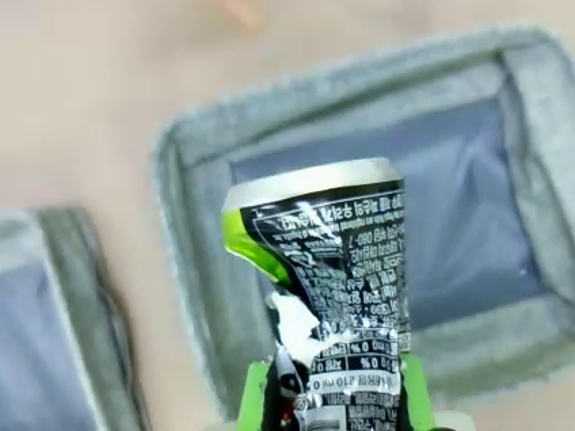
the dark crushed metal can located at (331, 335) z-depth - 11.9 centimeters
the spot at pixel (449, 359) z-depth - 34.3 centimeters
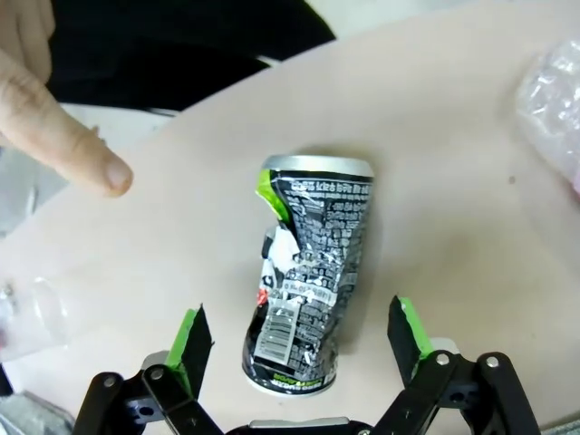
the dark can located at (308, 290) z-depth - 14.0 centimeters
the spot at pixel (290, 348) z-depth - 14.4 centimeters
